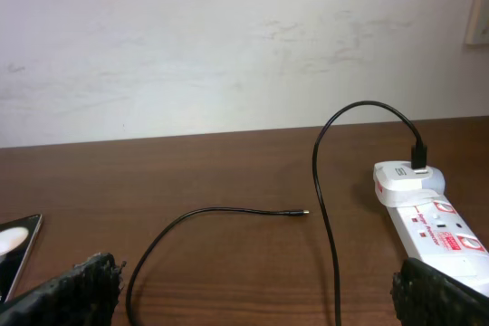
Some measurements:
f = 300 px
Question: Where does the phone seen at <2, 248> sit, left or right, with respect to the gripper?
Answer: Left

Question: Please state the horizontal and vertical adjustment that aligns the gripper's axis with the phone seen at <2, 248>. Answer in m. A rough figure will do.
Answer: Left: 0.33 m and down: 0.18 m

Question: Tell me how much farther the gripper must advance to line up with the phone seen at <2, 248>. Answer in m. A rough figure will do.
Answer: Approximately 0.22 m

